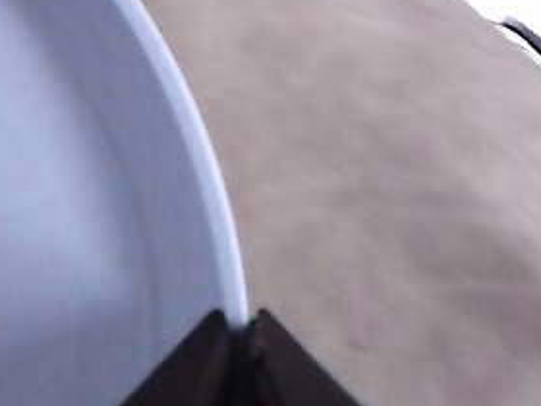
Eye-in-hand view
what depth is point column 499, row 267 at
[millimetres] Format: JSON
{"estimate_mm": 648}
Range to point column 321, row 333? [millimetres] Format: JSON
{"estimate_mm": 559}
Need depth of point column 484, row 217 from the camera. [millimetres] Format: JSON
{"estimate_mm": 672}
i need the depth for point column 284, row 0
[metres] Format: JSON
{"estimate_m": 0.722}
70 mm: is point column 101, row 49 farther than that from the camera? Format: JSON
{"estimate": true}
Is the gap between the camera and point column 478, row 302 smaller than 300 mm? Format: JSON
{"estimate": false}
